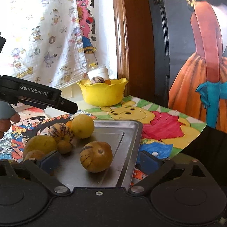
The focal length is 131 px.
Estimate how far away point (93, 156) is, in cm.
18.2
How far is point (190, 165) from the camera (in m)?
0.070
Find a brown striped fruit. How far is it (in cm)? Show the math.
Position in the image: (96, 156)
Edges: (80, 161), (112, 152)
Apparent span = √((112 − 80)² + (161 − 152)²) = 33 px
Actual span ≈ 5.0 cm
Distance from the camera = focal length × actual span ÷ apparent span = 131 × 5.0 ÷ 33 = 19.8 cm
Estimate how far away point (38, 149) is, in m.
0.200
